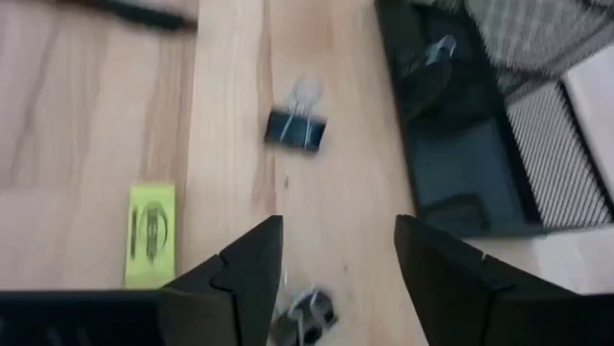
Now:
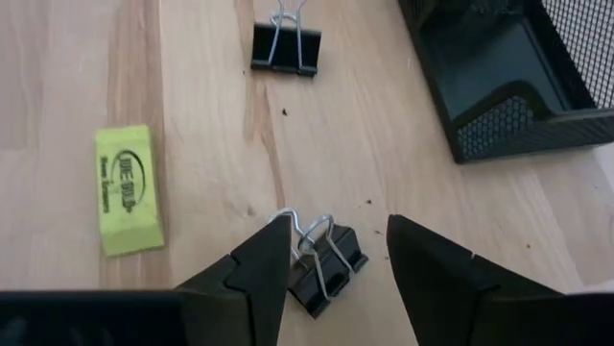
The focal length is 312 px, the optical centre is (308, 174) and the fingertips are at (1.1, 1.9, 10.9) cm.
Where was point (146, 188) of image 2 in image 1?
[167, 240]
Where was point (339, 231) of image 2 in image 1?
[319, 297]
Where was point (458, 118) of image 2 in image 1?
[426, 204]
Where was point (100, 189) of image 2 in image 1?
[129, 236]
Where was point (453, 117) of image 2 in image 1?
[423, 203]
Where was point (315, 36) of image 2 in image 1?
[321, 123]
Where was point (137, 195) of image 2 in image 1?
[159, 245]
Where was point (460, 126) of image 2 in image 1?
[427, 210]
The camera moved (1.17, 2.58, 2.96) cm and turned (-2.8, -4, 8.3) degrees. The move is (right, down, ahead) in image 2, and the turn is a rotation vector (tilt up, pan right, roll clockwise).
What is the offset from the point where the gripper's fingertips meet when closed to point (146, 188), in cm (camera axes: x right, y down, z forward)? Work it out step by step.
Match in image 1: (167, 240)
Lens distortion: small
Without the rotation = (167, 240) rotated by (2.8, 4, -8.3) degrees = (203, 240)
Parallax in x = 203 − 146 = 57 px
Pixels from centre = 203 − 308 = -105 px
Depth = (focal length × move right − pixels from centre × move ahead) ÷ parallax = (312 × 1.17 − (-105) × 2.96) ÷ 57 = (365.04 − (-310.8)) ÷ 57 = 675.84 ÷ 57 = 11.9 cm
Right of the camera = (x − centre x) × depth ÷ focal length = (146 − 308) × 11.9 ÷ 312 = -6.2 cm
Down from the camera = (y − centre y) × depth ÷ focal length = (188 − 174) × 11.9 ÷ 312 = 0.5 cm
Offset = (right, down, depth) − fingertips = (-6.2, 0.5, 11.9) − (1.1, 1.9, 10.9) = (-7.3, -1.4, 1.0) cm
Between the fingers? no
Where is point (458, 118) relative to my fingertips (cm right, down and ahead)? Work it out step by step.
Match in image 1: (426, 204)
Lens distortion: small
Without the rotation = (426, 204) rotated by (2.8, 4, -8.3) degrees = (453, 170)
Parallax in y = 170 − 118 = 52 px
Pixels from centre = 170 − 174 = -4 px
Depth = (focal length × move down − pixels from centre × move ahead) ÷ parallax = (312 × 2.58 − (-4) × 2.96) ÷ 52 = (804.96 − (-11.84)) ÷ 52 = 816.8 ÷ 52 = 15.7 cm
Right of the camera = (x − centre x) × depth ÷ focal length = (458 − 308) × 15.7 ÷ 312 = 7.5 cm
Down from the camera = (y − centre y) × depth ÷ focal length = (118 − 174) × 15.7 ÷ 312 = -2.8 cm
Offset = (right, down, depth) − fingertips = (7.5, -2.8, 15.7) − (1.1, 1.9, 10.9) = (6.4, -4.7, 4.8) cm
Between the fingers? no
